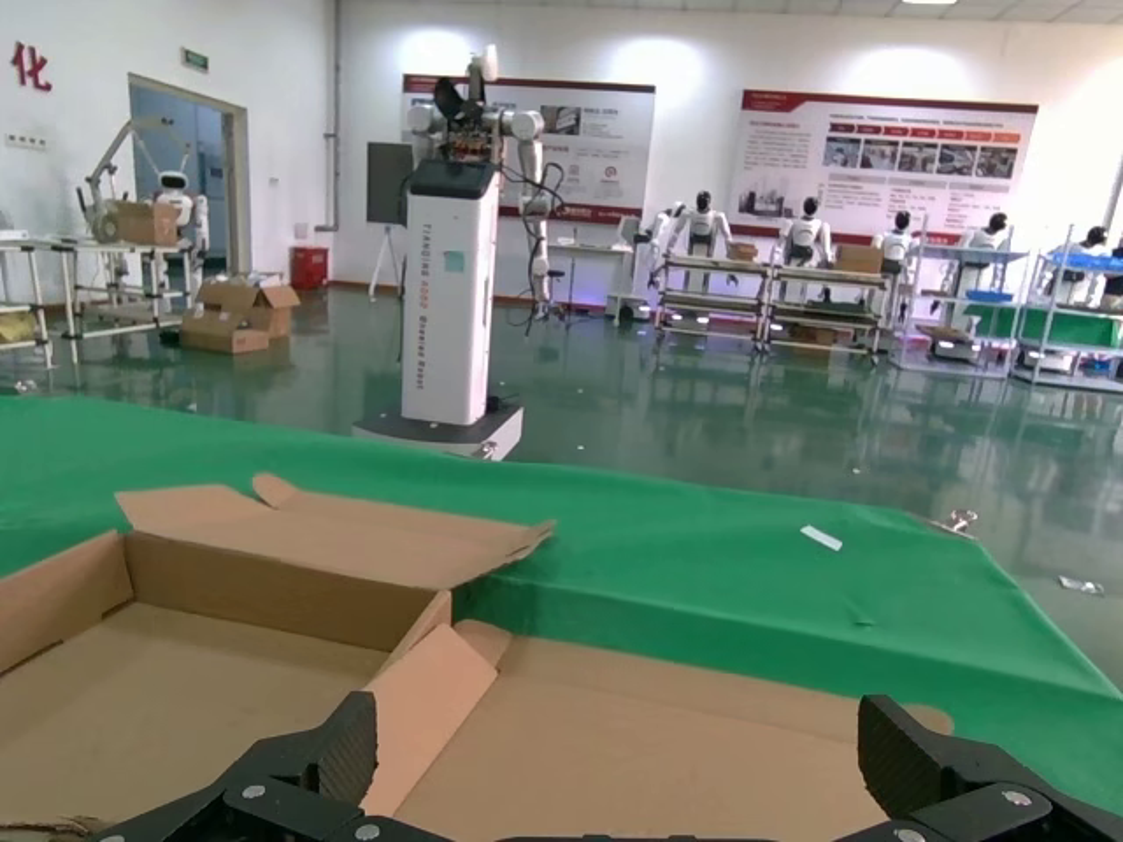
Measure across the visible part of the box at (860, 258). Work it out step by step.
Real size ≈ 36.9 cm
Edge pixels: (836, 256), (882, 261)
Size in the image = √((882 − 836)² + (261 − 256)²) = 46 px
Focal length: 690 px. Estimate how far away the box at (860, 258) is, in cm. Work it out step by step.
Distance = focal length × real size / size in the image = 690 × 36.9 / 46 = 553.5 cm
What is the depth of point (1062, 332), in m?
5.225
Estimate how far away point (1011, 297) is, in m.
5.546
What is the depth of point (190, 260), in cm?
508.0
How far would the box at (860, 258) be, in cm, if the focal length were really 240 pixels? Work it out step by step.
Distance = focal length × real size / size in the image = 240 × 36.9 / 46 = 192.5 cm
